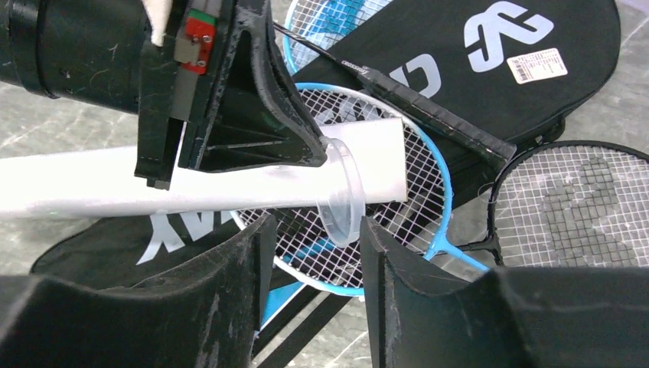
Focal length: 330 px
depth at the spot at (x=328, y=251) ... 32.3 centimetres
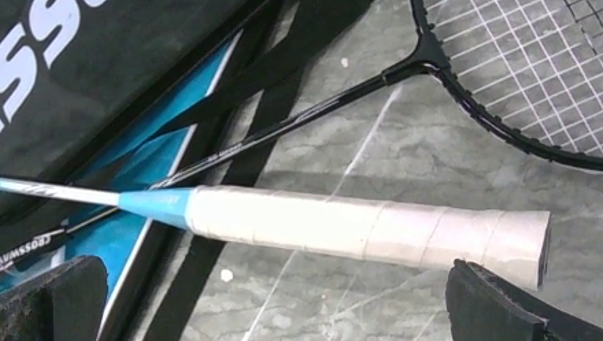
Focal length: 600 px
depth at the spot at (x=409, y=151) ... 30.3 centimetres
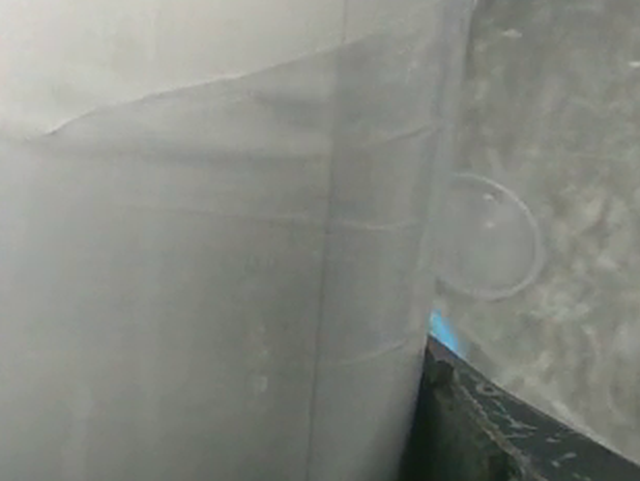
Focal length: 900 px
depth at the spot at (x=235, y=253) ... 8.4 centimetres
